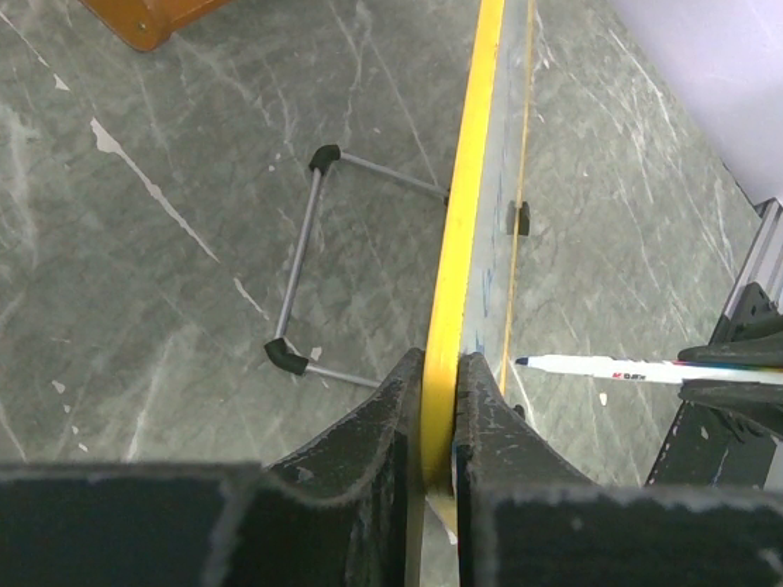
### Does the end effector need a leftward or rightward shift to align with the marker at (585,365)? Tell me briefly.
Right, no doubt.

### Quick one: depth of the marker at (585,365)? Roughly is fine. Tell me briefly.
Looks like 11 inches.

